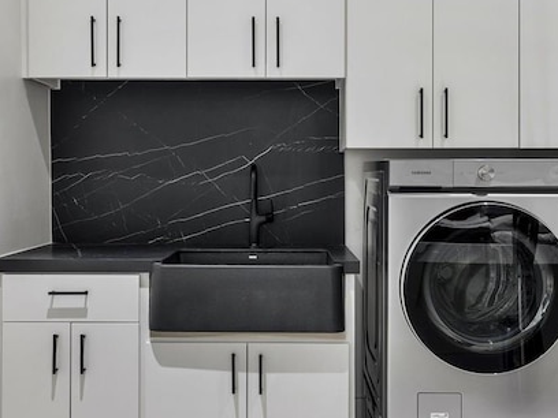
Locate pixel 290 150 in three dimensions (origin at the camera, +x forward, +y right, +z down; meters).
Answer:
(3.34, 0.05, -0.25)

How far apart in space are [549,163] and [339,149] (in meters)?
1.00

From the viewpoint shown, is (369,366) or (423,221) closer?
(423,221)

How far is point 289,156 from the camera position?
10.9 feet

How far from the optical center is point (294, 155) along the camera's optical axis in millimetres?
3334

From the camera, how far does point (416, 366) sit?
2.55 metres

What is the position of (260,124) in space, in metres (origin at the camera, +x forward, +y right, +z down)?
(3.33, -0.08, -0.36)

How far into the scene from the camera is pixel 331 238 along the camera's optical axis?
3.33 meters

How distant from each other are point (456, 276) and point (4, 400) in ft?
5.25

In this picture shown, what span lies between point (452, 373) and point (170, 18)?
166cm

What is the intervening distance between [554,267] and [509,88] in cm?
75

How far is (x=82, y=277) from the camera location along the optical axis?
8.76ft

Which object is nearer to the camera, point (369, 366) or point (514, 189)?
point (514, 189)

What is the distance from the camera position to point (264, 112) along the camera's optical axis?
3.34 meters

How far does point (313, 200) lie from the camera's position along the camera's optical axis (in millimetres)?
3332

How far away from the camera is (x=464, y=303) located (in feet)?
8.32

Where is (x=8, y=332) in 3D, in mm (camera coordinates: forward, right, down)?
(2660, -937, 429)

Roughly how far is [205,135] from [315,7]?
0.75 meters

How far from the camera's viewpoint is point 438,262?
254cm

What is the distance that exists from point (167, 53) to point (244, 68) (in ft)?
0.97
